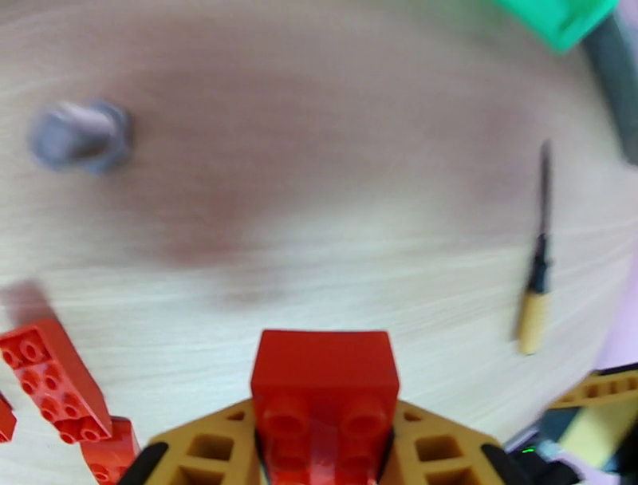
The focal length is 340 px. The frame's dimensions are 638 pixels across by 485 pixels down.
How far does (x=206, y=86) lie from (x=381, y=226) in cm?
9.3

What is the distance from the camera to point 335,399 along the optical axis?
0.063 meters

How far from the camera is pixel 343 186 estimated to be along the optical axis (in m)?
0.135

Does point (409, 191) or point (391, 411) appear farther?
point (409, 191)

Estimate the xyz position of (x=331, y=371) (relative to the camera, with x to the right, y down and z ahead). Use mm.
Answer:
(2, 25, 67)

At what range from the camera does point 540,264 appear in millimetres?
197

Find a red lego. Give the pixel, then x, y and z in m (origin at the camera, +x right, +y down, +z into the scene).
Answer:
(324, 374), at (0.001, 0.026, 0.066)

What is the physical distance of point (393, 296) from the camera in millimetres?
163

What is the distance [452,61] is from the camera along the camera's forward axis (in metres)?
0.134

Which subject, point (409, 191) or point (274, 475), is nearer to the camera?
point (274, 475)

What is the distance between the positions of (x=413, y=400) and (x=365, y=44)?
20.7 cm

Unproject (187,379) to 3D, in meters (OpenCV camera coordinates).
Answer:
(-0.061, 0.059, 0.135)

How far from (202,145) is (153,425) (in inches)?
5.38

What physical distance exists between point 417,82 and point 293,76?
0.058 m

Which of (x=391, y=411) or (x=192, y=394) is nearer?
(x=391, y=411)

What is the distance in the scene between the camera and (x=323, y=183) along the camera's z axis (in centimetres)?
13.1

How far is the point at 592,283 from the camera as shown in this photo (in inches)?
11.30

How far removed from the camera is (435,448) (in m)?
0.069
